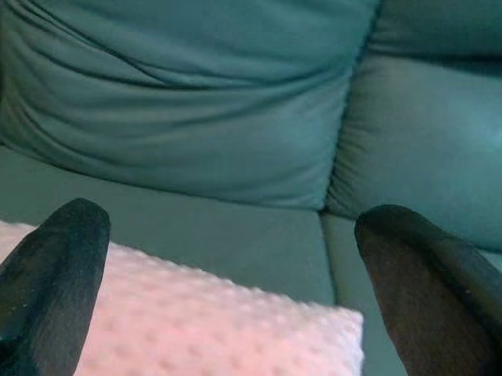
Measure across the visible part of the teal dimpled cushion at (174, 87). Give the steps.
True span ≈ 49.3 cm
Edge pixels: (4, 86), (346, 90)
Apparent span = √((346 - 4)² + (90 - 86)²) = 342 px
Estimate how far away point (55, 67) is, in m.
0.50
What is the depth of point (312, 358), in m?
0.27
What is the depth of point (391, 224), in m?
0.09
